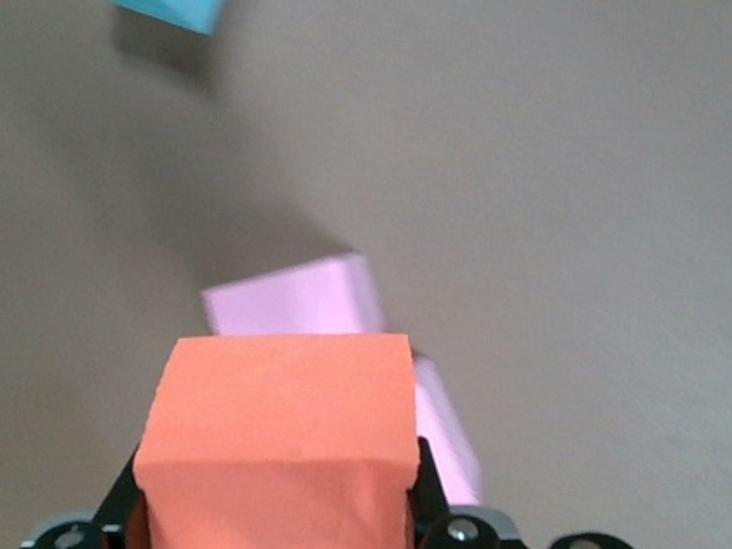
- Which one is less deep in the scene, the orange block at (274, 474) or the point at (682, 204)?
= orange block at (274, 474)
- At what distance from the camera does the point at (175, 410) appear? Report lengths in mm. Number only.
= 146
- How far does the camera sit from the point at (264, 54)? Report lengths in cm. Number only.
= 34.5
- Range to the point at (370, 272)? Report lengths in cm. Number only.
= 34.4
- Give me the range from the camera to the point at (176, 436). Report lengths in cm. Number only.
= 13.6
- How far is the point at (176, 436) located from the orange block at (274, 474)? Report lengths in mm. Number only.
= 23
